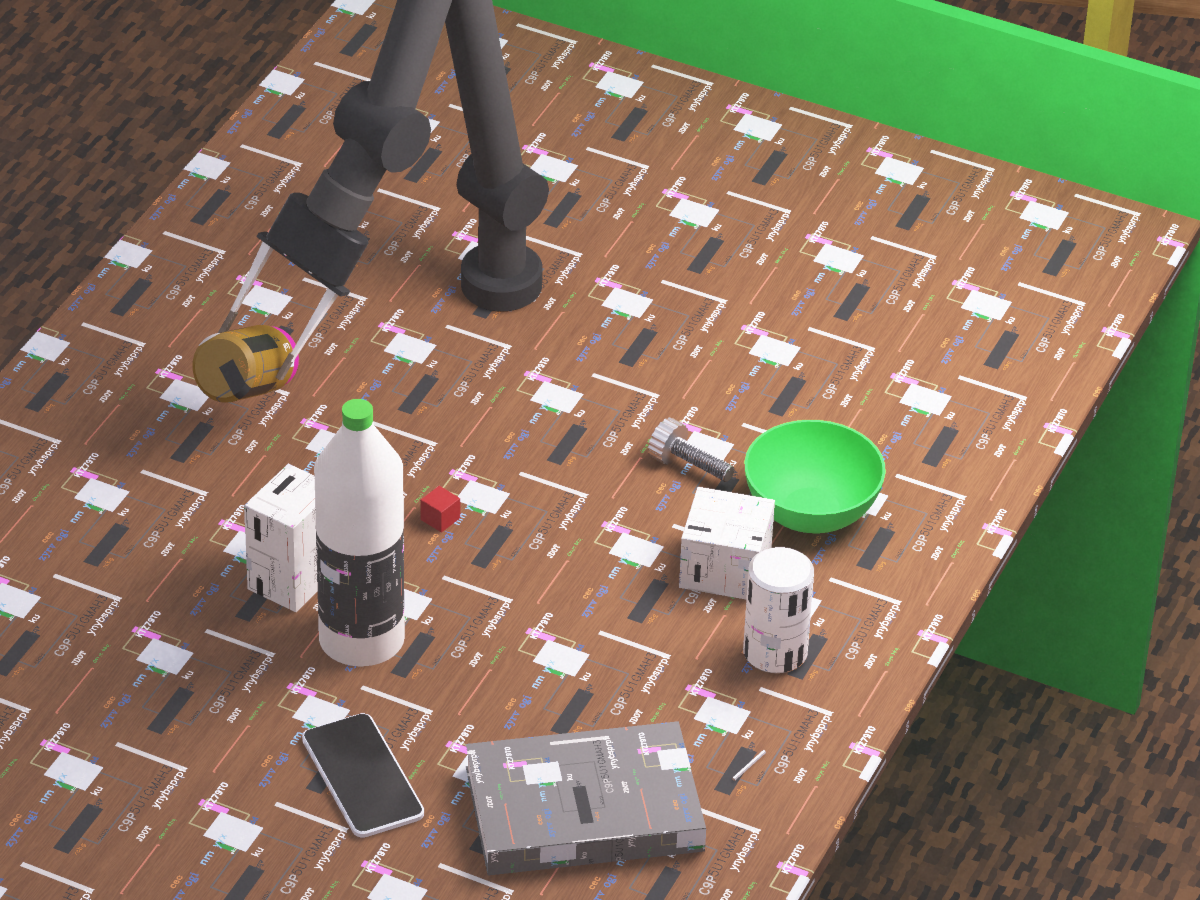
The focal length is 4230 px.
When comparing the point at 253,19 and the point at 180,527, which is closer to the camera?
the point at 180,527

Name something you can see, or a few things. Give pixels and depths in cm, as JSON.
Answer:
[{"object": "phone", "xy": [363, 775], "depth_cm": 418.3}, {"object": "jar", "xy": [243, 362], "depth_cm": 443.1}]

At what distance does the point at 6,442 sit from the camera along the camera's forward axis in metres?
4.547

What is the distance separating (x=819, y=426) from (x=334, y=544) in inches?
23.61

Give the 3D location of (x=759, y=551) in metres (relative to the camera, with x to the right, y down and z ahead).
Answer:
(0.164, 0.104, 4.344)

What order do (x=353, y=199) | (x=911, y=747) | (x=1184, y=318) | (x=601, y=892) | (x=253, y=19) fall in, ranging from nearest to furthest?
(x=601, y=892)
(x=353, y=199)
(x=1184, y=318)
(x=911, y=747)
(x=253, y=19)

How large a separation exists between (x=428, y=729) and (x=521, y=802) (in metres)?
0.163

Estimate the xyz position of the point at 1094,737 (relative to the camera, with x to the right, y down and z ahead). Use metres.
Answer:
(0.630, 0.366, 5.385)

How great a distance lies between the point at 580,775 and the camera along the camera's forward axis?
163.64 inches

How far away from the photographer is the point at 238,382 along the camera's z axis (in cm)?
443.5

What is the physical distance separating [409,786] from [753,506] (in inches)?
19.45

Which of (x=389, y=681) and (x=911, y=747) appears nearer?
(x=389, y=681)

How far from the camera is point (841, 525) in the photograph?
174.46 inches

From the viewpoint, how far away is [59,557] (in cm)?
441.6

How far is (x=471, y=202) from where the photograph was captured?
15.304ft

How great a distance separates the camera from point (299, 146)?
4.943m

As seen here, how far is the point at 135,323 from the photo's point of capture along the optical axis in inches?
184.99

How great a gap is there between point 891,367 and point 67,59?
2118 mm
